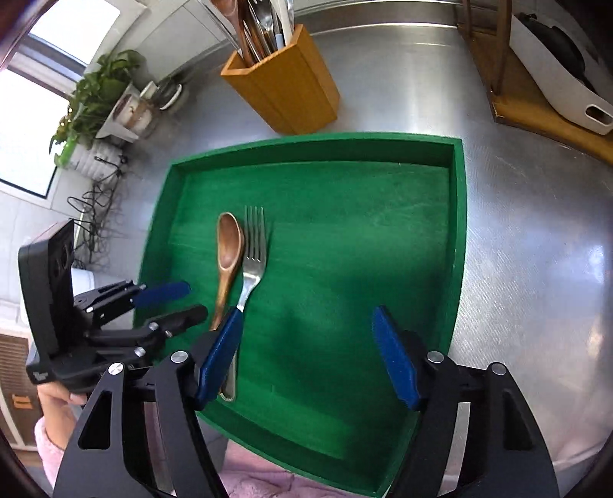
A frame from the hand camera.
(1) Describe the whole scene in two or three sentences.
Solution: A green tray holding a wooden spoon and a fork sits on a shiny metal countertop, with a wooden holder full of utensils behind it. Black gripper jaws with blue tips reach in from the bottom, and another black gripper device is held by a hand on the left. A leafy plant stands near a window at the upper left, and a white container sits on a wooden rack at the upper right.
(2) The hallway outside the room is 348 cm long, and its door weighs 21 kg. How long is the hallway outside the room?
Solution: The hallway is 348 cm long.
(3) How far is the point at <135, 319> beyond the orange wooden holder near <283, 88> as seen from the camera?
Solution: 6.6 cm.
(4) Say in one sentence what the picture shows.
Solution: A wooden spoon and a metal fork lie side by side in a green tray on a metal counter, with black gripper jaws in the foreground.
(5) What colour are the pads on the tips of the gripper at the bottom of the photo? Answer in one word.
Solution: Blue
